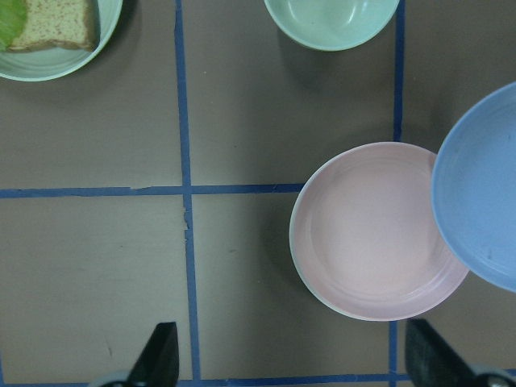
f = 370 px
fingertips → the blue plate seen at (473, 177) (millimeters) ... 310
